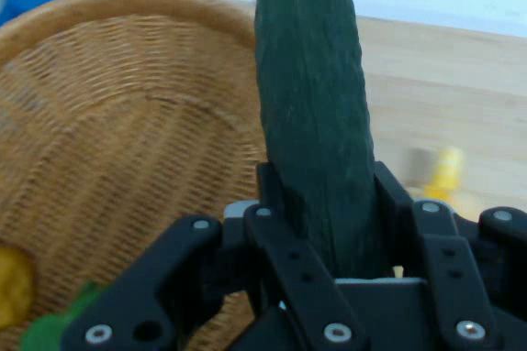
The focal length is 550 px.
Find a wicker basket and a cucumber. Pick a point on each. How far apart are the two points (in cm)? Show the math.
Wicker basket: pixel (99, 121), depth ≈ 40.0 cm
Cucumber: pixel (316, 117), depth ≈ 16.1 cm
Difference across the image ≈ 12.0 cm
Depth difference = 40.0 - 16.1 = 23.9 cm
Total distance = √(difference across the image² + depth difference²) = √(12.0² + 23.9²) = 26.7 cm
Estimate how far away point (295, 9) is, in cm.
16.7
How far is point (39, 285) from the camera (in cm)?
36.3
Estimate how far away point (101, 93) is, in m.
0.402
